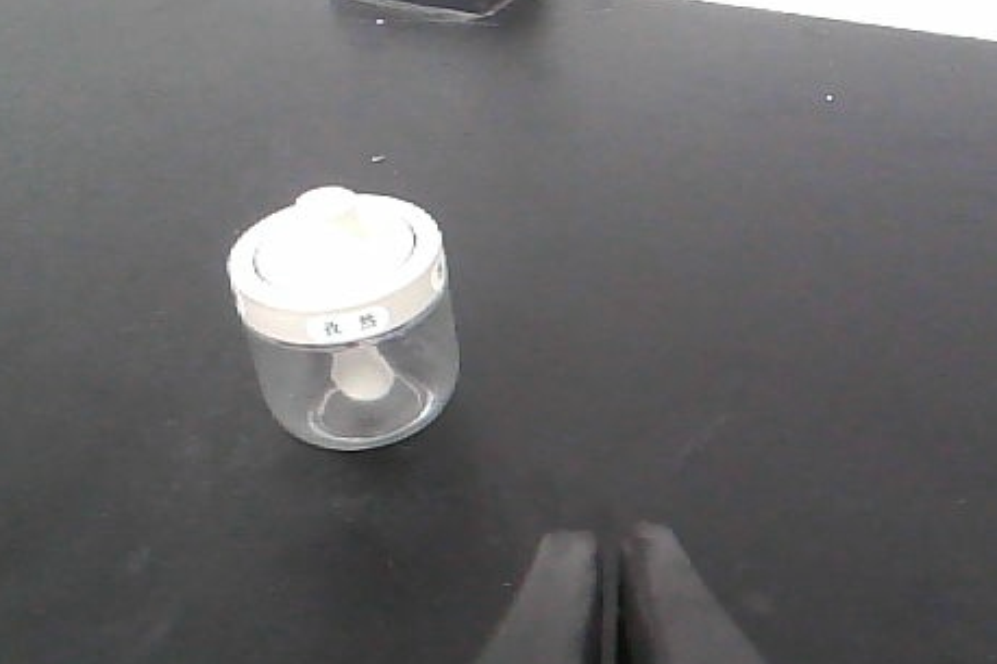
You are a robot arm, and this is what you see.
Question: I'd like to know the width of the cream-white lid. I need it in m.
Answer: around 0.080 m

